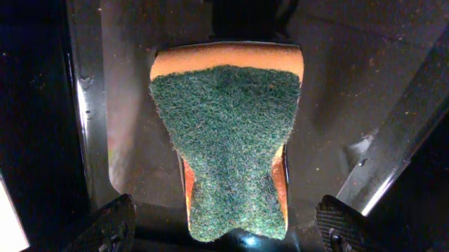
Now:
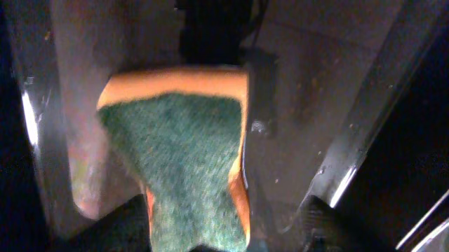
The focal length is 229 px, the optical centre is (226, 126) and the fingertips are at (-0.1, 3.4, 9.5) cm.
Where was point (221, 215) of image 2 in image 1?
[263, 199]
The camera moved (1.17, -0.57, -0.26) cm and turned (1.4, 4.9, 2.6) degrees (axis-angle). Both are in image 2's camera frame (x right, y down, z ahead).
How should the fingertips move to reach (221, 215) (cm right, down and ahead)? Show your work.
In image 1: (263, 199)
Lens distortion: small
Without the rotation = (263, 199) rotated by (-1.4, -4.9, -2.6) degrees = (247, 203)
Parallax in x = 247 - 221 = 26 px
Pixels from centre = 247 - 226 = 21 px
Depth = (focal length * move right - pixels from centre * move ahead) / parallax = (229 * 1.17 - 21 * (-0.26)) / 26 = (267.93 - (-5.46)) / 26 = 273.39 / 26 = 10.5 cm
Right of the camera = (x - centre x) * depth / focal length = (221 - 226) * 10.5 / 229 = -0.2 cm
Down from the camera = (y - centre y) * depth / focal length = (215 - 126) * 10.5 / 229 = 4.1 cm
Offset = (right, down, depth) - fingertips = (-0.2, 4.1, 10.5) - (-0.1, 3.4, 9.5) = (-0.1, 0.7, 1.0) cm
Between the fingers? maybe
